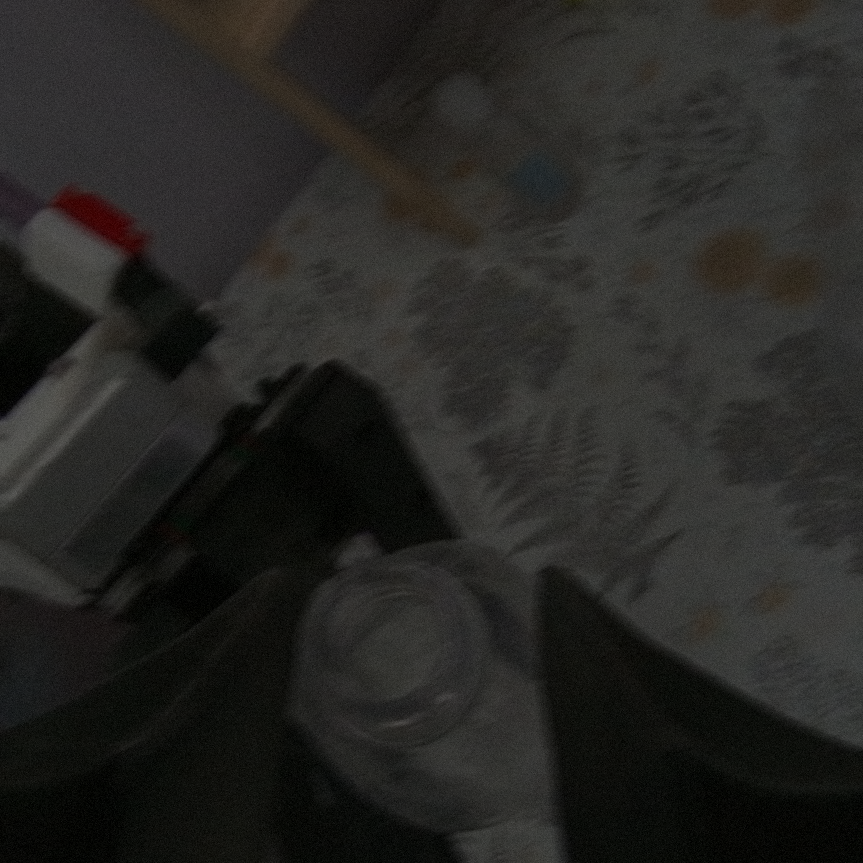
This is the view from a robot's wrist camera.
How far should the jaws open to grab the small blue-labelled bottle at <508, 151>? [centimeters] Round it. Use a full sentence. Edge to edge, the small blue-labelled bottle at <508, 151> spans 4 centimeters.
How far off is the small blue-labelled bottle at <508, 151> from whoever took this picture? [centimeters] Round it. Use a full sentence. The range from the camera to the small blue-labelled bottle at <508, 151> is 51 centimeters.
